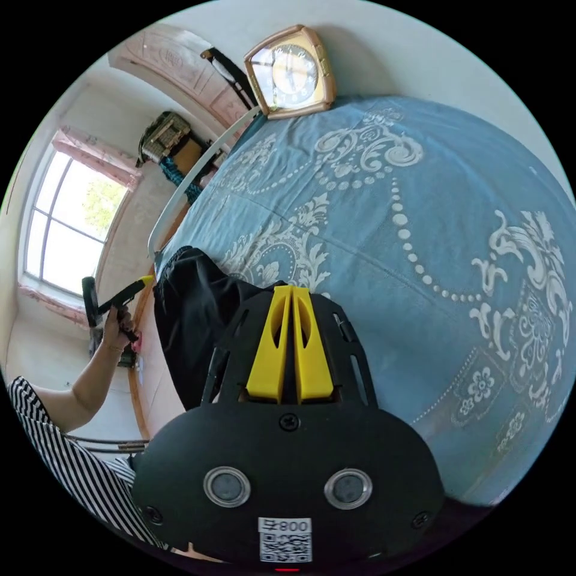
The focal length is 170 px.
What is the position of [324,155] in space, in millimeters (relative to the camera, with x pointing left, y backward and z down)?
(-72, -285, -291)

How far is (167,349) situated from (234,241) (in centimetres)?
31.0

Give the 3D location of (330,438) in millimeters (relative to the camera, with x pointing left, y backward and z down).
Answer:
(-12, -40, 45)

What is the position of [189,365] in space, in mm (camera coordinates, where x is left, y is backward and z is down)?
(217, -304, 154)

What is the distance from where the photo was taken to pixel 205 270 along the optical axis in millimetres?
306

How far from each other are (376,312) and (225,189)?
56.4 cm

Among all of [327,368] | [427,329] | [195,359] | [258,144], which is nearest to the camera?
[327,368]

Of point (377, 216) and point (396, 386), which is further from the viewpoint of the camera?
point (377, 216)

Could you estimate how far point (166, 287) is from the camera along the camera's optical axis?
0.366m

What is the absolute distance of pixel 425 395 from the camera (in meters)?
0.125

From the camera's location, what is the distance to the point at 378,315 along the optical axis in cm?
17.6

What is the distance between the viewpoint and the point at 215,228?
1.375 feet

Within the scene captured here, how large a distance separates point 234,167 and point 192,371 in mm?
658

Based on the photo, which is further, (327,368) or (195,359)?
(195,359)

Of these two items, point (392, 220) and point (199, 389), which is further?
point (199, 389)

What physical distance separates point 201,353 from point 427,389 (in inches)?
14.33

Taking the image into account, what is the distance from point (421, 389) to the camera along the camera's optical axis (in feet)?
0.426

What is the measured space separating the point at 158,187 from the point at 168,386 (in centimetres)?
271.6

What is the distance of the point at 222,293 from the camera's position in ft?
0.870

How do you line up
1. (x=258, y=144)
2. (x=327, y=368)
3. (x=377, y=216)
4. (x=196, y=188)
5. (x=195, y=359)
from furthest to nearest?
(x=196, y=188) → (x=258, y=144) → (x=195, y=359) → (x=377, y=216) → (x=327, y=368)

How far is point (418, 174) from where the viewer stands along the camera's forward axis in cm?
17.8

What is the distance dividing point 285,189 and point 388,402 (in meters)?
0.395

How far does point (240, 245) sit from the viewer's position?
335 mm
